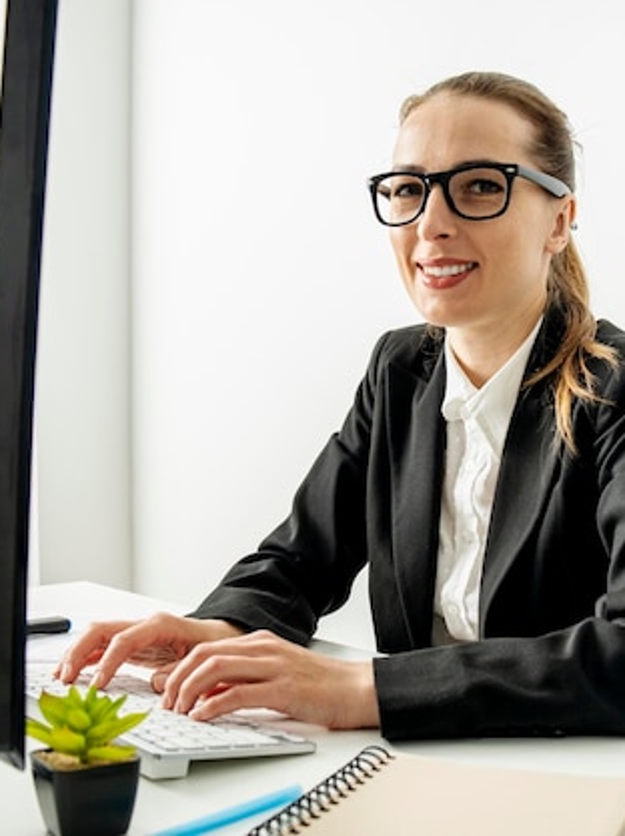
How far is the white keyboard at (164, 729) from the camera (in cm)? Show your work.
Endpoints: (33, 661), (296, 755)
True span ≈ 20.3 cm
Span in the image = √((296 - 33)² + (755 - 661)²) = 279 px
Focal length ≈ 1180 px
Distance from the camera = focal length · true span / span in the image = 1180 · 20.3 / 279 = 85.9 cm
